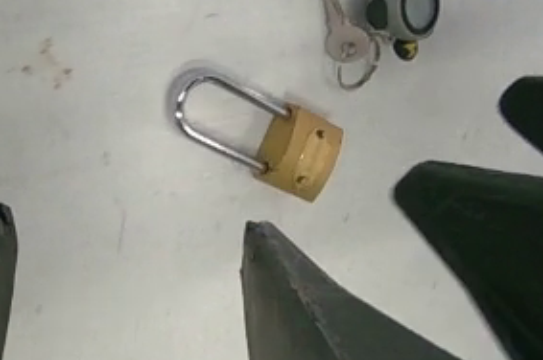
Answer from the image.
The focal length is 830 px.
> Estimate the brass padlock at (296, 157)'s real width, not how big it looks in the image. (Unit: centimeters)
2.6 centimeters.
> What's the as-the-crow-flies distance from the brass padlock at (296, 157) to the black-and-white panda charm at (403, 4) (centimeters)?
6.6 centimeters.
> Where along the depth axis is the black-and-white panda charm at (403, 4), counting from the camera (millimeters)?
295 millimeters.
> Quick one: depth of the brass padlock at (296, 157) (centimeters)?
29.9 centimeters.
